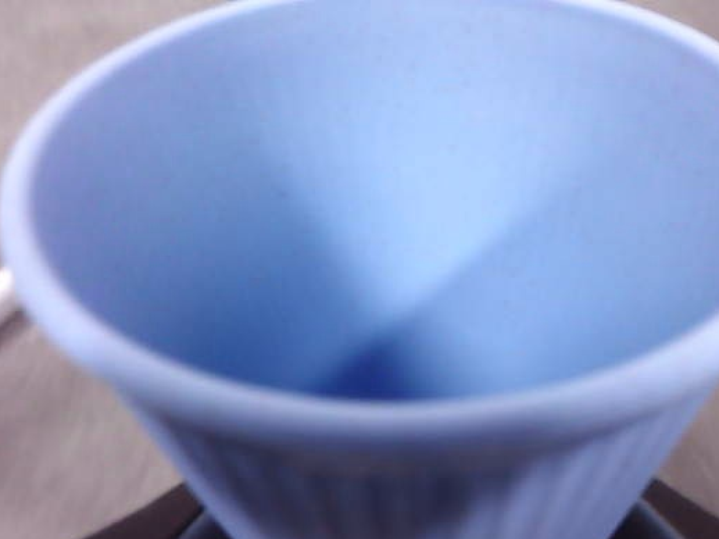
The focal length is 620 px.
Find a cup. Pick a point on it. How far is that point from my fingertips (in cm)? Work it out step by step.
Where the fingertips would meet: pixel (425, 452), depth ~ 13.4 cm
Cup: pixel (417, 270), depth ~ 12.0 cm
Ahead = object depth - fingertip depth = 12.0 - 13.4 = -1.4 cm
Right of the fingertips ~ -0.2 cm
Down from the fingertips ~ -3.8 cm
Total distance = sqrt(ahead**2 + right**2 + down**2) = sqrt((-1.4)**2 + (-0.2)**2 + (-3.8)**2) = 4.1 cm
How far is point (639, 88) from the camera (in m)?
0.085
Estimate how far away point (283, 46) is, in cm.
9.2
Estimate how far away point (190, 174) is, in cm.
9.0
